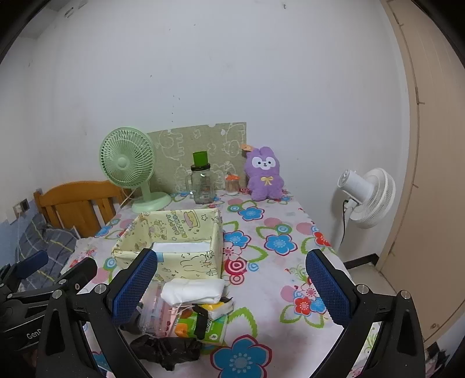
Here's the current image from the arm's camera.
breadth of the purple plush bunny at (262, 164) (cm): 11.8
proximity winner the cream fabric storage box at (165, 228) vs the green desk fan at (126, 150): cream fabric storage box
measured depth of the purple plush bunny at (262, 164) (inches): 25.8
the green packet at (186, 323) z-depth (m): 0.218
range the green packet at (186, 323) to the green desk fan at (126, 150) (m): 0.512
